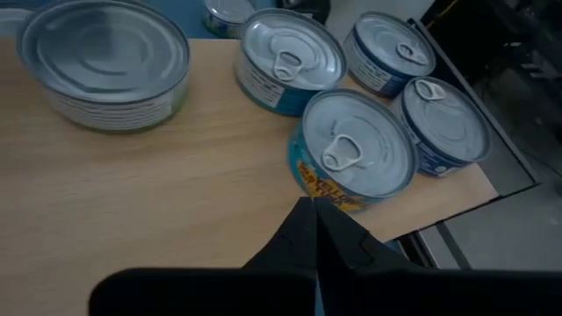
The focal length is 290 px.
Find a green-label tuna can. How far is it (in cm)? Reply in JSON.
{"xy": [352, 149], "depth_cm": 18.8}
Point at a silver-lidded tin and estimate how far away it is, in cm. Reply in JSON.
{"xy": [226, 13], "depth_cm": 47.6}
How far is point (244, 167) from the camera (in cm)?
19.0
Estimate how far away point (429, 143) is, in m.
0.217
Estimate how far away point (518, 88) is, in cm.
226.6
